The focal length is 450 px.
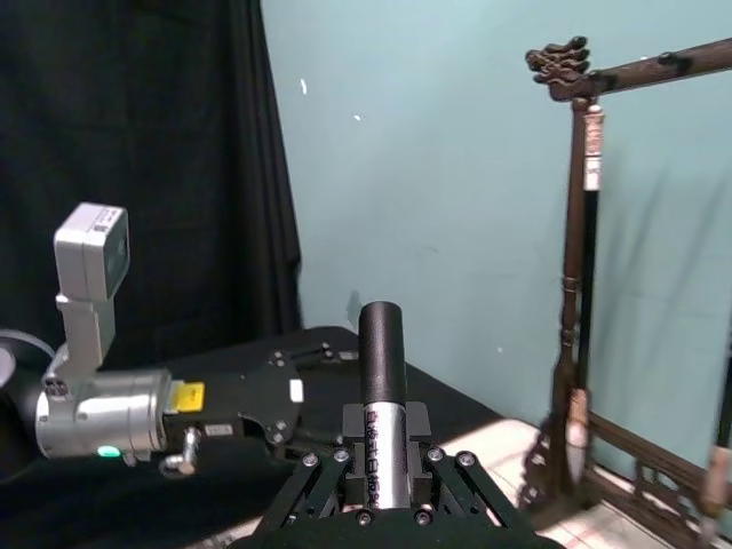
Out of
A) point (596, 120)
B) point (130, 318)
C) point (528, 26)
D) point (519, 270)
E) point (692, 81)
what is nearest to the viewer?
point (596, 120)

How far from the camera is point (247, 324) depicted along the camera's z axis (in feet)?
3.256

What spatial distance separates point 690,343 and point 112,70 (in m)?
0.896

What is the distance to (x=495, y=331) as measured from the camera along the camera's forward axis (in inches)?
21.08

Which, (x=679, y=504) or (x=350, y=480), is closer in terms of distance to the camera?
(x=350, y=480)

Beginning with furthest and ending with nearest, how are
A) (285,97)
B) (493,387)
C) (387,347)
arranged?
(285,97) → (493,387) → (387,347)

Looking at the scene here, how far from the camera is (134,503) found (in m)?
0.414

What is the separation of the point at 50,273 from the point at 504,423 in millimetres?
747

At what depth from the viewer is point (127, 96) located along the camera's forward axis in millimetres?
781

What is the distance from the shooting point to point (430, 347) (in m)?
0.651

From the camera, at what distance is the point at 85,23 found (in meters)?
0.727

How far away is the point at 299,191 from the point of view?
94.2 centimetres

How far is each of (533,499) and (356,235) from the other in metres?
0.512

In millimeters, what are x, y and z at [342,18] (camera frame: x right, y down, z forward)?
(-32, -397, 694)

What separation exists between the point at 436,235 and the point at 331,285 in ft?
1.124

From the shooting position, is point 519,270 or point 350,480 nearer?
point 350,480

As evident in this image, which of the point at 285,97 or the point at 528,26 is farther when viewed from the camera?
the point at 285,97

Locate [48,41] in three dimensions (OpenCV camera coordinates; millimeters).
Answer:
(-494, -366, 702)

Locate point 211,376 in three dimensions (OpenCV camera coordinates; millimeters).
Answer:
(-116, 78, 343)

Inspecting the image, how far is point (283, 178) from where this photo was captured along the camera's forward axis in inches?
37.10

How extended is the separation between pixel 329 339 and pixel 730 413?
0.641 meters

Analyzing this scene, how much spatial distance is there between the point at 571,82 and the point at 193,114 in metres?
0.749

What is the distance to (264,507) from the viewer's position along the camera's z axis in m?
0.401
